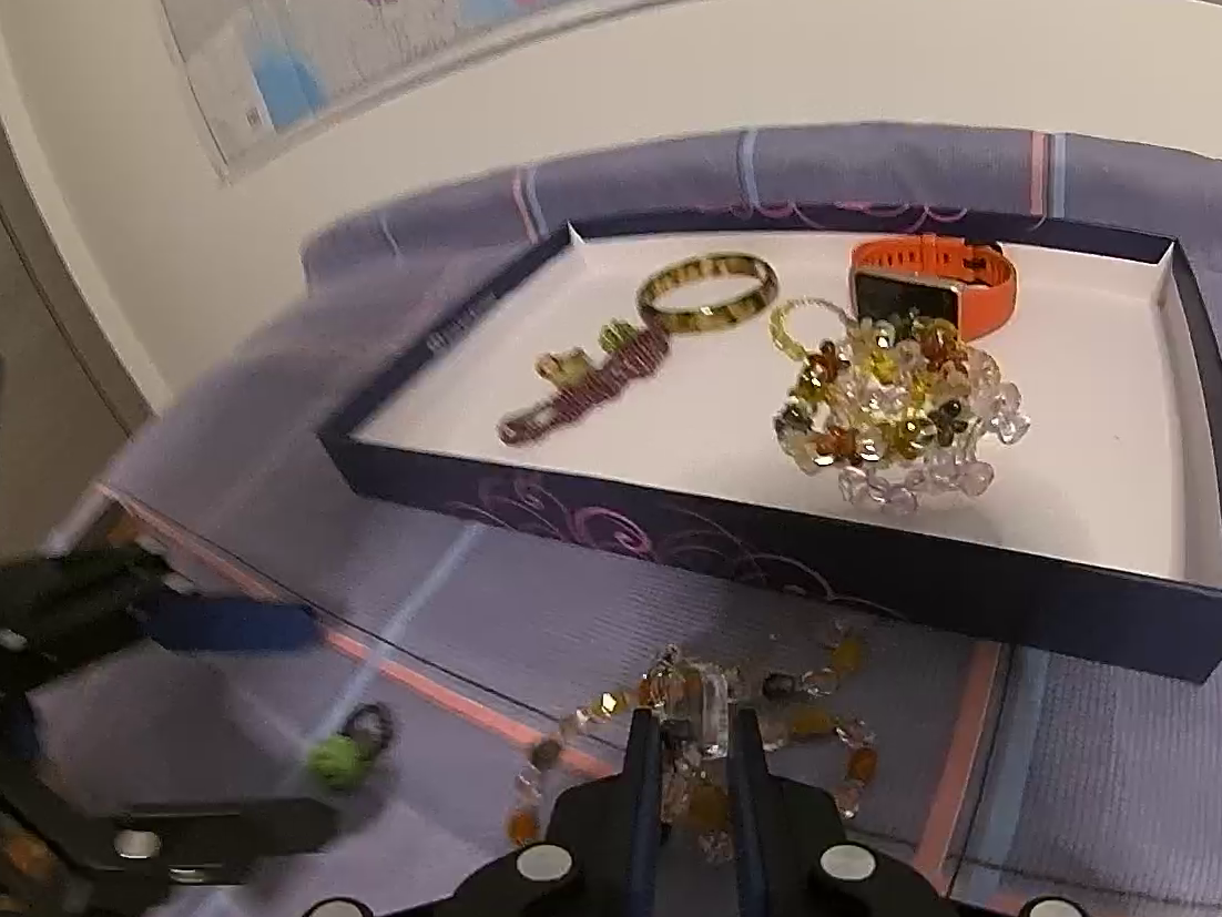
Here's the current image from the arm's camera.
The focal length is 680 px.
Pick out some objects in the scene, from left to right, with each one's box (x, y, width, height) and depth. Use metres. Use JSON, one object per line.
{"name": "gold bangle", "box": [637, 253, 141, 81], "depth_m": 0.265}
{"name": "orange smartwatch", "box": [851, 235, 167, 107], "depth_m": 0.208}

